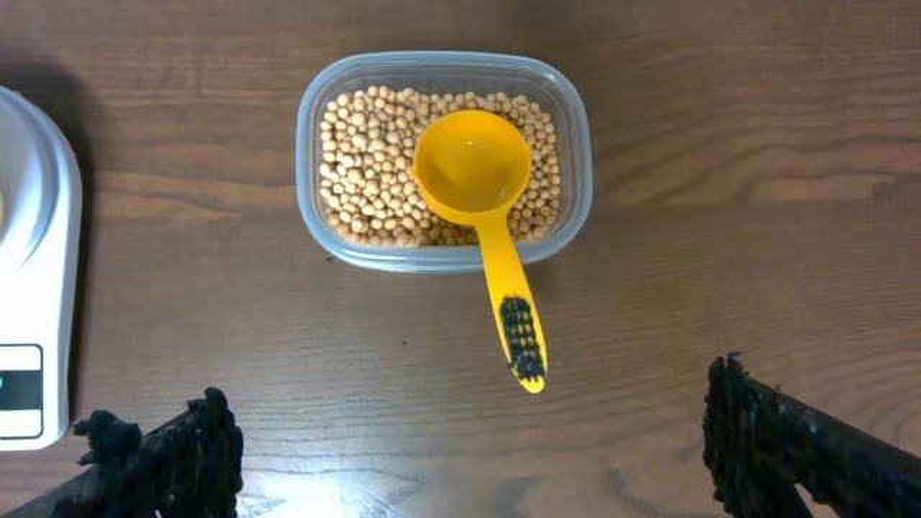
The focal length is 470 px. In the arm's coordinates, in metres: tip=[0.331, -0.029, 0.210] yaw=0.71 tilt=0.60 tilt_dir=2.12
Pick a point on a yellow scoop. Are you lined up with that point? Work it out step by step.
Yellow scoop: at (471, 170)
Spot straight below the gripper: (421, 361)
Offset right in the picture: about 0.025 m
Offset up in the picture: about 0.112 m
Picture right, in the arm's axes = (cos(yaw), sin(yaw)) = (cos(0.71), sin(0.71)) = (0.758, 0.652)
Picture up, in the arm's axes = (-sin(yaw), cos(yaw)) = (-0.652, 0.758)
Move = offset right * picture right + offset up * picture up = 0.025 * (0.758, 0.652) + 0.112 * (-0.652, 0.758) = (-0.054, 0.101) m
Target = tip + move = (0.331, -0.029) + (-0.054, 0.101) = (0.277, 0.072) m
Length of the move = sqrt((-0.054)^2 + 0.101^2) = 0.115 m
Lined up (within 0.02 m)? 0.115 >= 0.02, so no
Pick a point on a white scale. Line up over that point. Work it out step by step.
White scale: at (39, 173)
Spot straight below the gripper: (421, 361)
Offset right in the picture: about -0.223 m
Offset up in the picture: about 0.107 m
Picture right, in the arm's axes = (cos(yaw), sin(yaw)) = (cos(0.71), sin(0.71)) = (0.758, 0.652)
Picture up, in the arm's axes = (-sin(yaw), cos(yaw)) = (-0.652, 0.758)
Move = offset right * picture right + offset up * picture up = -0.223 * (0.758, 0.652) + 0.107 * (-0.652, 0.758) = (-0.239, -0.064) m
Target = tip + move = (0.331, -0.029) + (-0.239, -0.064) = (0.092, -0.093) m
Length of the move = sqrt((-0.239)^2 + (-0.064)^2) = 0.247 m
Lined up before the move (within 0.02 m)? 0.247 >= 0.02, so no
